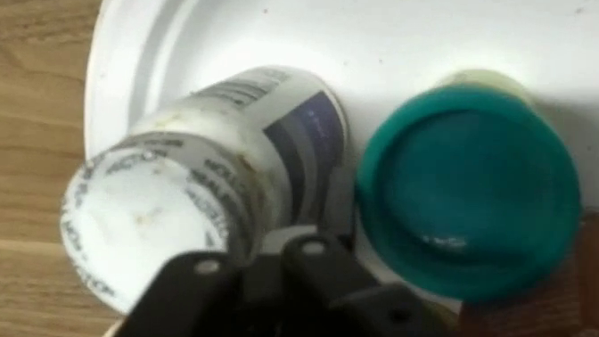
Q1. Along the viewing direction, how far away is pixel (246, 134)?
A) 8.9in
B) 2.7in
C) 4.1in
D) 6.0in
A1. D

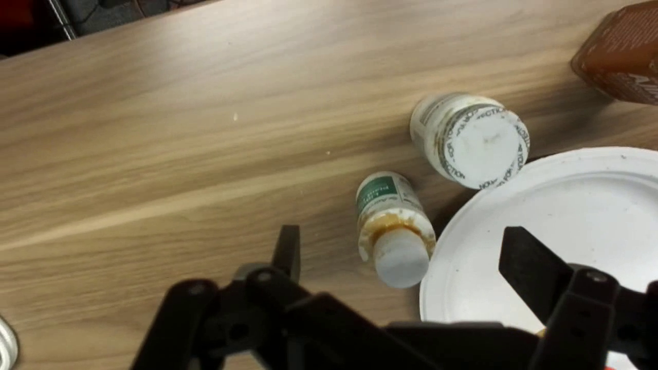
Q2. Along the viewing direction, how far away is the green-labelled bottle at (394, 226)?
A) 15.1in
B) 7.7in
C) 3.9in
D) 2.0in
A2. B

